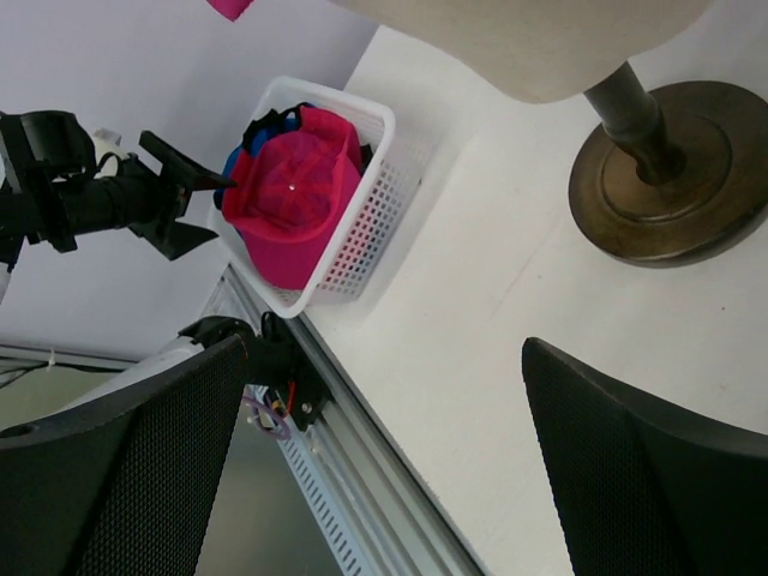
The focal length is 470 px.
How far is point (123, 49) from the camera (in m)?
0.63
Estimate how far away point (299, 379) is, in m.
0.64
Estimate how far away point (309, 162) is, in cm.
63.5
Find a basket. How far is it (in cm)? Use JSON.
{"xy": [390, 180], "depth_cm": 52.8}
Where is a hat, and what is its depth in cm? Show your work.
Pixel: (286, 204)
Endpoints: (252, 260), (329, 112)
Size in pixels = √((329 − 252)² + (260 − 112)²) = 167 px
True size ≈ 22.5 cm
Distance from the camera = focal length × true size / size in pixels = 470 × 22.5 / 167 = 63.3 cm
